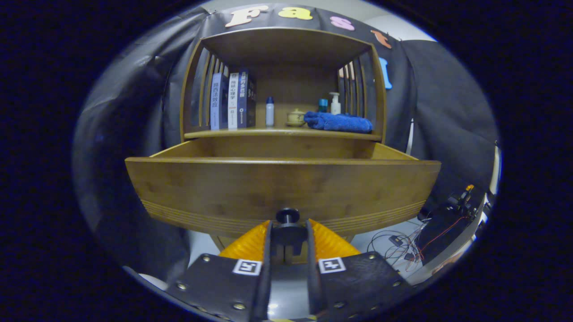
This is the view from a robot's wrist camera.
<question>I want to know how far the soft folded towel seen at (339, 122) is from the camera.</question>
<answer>Somewhere near 13.8 inches.</answer>
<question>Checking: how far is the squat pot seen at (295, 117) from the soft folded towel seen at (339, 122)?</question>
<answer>It's about 8.5 inches.</answer>
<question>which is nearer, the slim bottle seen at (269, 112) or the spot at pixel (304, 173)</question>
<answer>The spot at pixel (304, 173) is closest.</answer>
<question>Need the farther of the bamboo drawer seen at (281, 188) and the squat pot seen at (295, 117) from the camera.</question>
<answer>It would be the squat pot.</answer>
